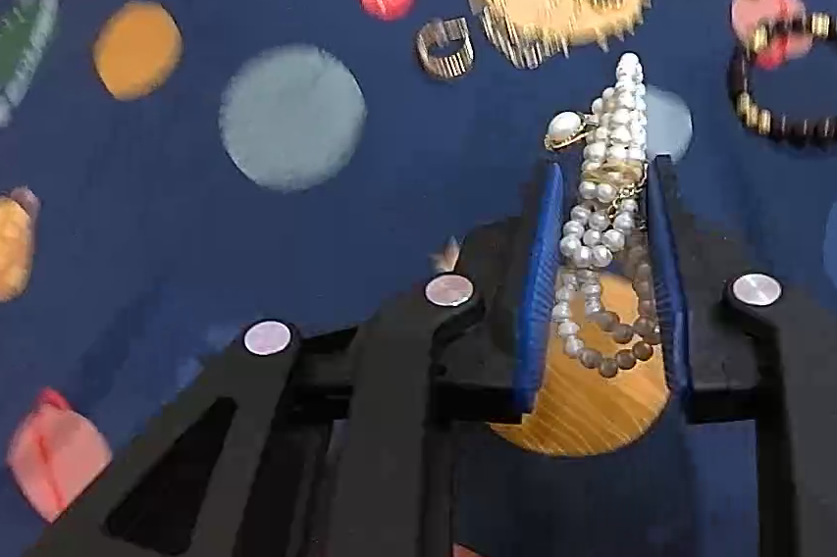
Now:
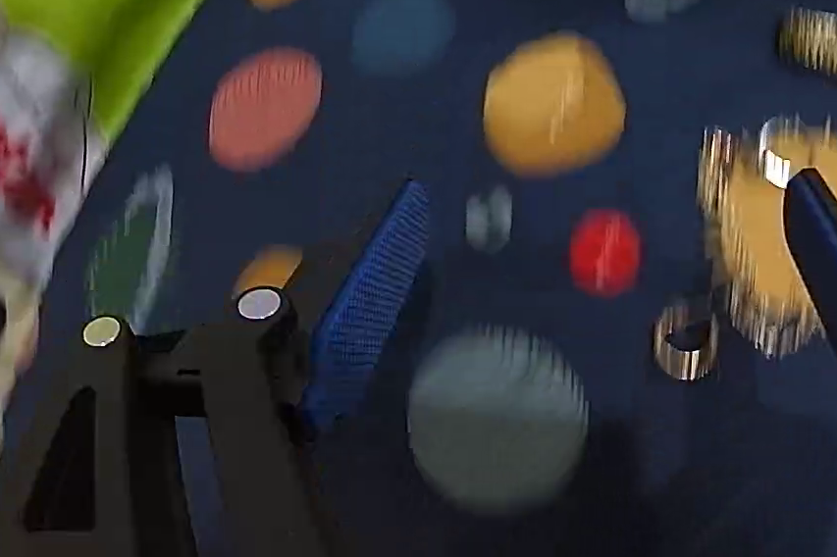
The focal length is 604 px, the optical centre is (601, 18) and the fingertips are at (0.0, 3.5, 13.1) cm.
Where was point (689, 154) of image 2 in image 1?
out of view
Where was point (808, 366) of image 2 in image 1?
[549, 72]
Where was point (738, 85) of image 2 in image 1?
out of view
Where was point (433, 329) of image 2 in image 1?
[247, 48]
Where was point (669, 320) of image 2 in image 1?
[433, 35]
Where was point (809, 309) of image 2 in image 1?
[552, 33]
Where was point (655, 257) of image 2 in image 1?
out of view
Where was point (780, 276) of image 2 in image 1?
[528, 9]
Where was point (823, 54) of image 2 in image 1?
out of view
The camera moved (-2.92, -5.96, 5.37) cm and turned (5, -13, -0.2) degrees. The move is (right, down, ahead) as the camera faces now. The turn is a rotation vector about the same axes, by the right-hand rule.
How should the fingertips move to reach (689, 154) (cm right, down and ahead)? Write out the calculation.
Same point in image 1: out of view, so can't triangulate
Estimated depth ≈ 18.6 cm
Right of the camera = (x − centre x) × depth / focal length = (689 − 601) × 18.6 / 604 = 2.7 cm
Down from the camera = (y − centre y) × depth / focal length = (154 − 18) × 18.6 / 604 = 4.2 cm
From the fingertips = (right, down, depth) − fingertips = (2.7, 4.2, 18.6) − (0.0, 3.5, 13.1) = (2.7, 0.7, 5.5) cm
Between the fingers? no
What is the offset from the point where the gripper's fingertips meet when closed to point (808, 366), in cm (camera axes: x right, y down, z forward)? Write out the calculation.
Same point in image 1: (549, 72)
Lens distortion: too large to triangulate
Estimated depth ≈ 13.8 cm
Right of the camera ≈ 5.6 cm
Down from the camera ≈ 9.5 cm
From the fingertips = (right, down, depth) − fingertips = (5.6, 9.5, 13.8) − (0.0, 3.5, 13.1) = (5.6, 6.0, 0.7) cm
Between the fingers? no
